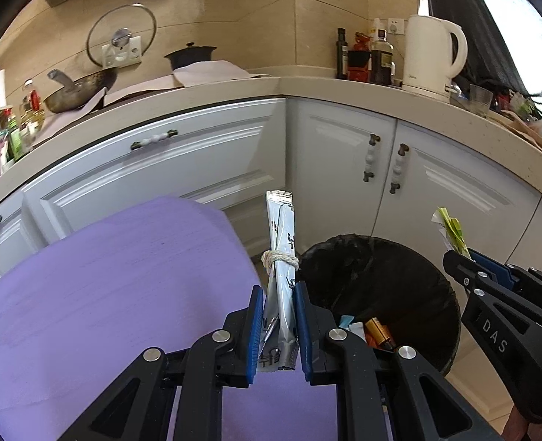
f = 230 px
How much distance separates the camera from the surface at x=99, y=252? 0.255 m.
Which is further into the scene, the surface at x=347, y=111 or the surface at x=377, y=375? The surface at x=347, y=111.
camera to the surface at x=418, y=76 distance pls 0.420 m.
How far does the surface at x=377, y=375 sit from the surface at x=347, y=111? 0.561 m.
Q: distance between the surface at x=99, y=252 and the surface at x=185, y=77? 0.528 m.
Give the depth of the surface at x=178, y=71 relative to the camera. 0.587 m.
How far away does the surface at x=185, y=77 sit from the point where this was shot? 0.525 m.
